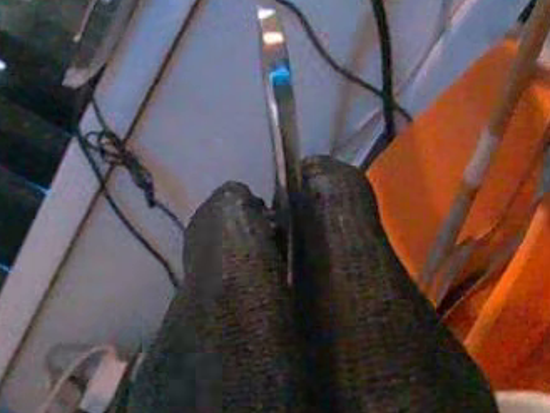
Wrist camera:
The surface at (450, 151) sits 34.5 centimeters from the camera.
The thin metal utensil at (273, 106) appears at a camera distance of 8.8 centimeters.
The surface at (368, 50) is at a depth of 45.3 centimeters.
Ranking the surface at (336, 94) and the surface at (248, 208) by depth, the farther comes out as the surface at (336, 94).
Comparing how far the surface at (111, 129) and the surface at (338, 321) are from the camera, the nearer is the surface at (338, 321).
The distance separating the surface at (111, 129) and the thin metal utensil at (273, 106) is roughly 42.3 centimeters.
The distance from the camera to the surface at (375, 253) is 7.5 centimeters.
